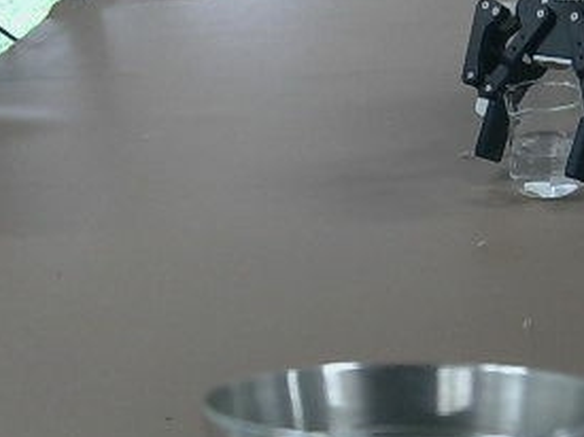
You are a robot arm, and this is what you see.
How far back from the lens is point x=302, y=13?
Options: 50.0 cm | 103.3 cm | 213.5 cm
103.3 cm
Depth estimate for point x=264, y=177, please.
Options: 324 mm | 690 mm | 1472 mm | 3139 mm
690 mm
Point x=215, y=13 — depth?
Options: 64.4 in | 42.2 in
42.2 in
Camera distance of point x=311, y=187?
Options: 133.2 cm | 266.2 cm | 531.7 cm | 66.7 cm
66.7 cm
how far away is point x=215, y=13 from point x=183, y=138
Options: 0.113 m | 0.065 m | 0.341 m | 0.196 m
0.341 m
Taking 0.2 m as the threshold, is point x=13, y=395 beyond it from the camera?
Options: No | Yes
Yes
